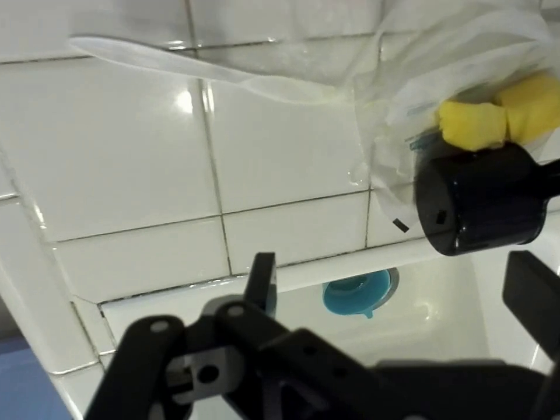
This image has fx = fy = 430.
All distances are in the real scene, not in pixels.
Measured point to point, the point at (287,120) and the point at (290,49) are 43 millimeters apart.
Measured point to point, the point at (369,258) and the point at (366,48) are 168 millimeters apart.
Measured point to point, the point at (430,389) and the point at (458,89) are 237 millimeters apart.
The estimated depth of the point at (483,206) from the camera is 257 millimeters.
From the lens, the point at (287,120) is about 272 millimeters away.
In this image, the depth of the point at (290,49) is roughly 249 millimeters.
